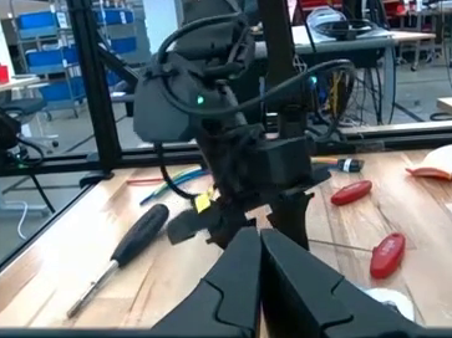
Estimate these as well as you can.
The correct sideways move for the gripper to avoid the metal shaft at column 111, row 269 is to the right.
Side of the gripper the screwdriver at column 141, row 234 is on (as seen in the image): left
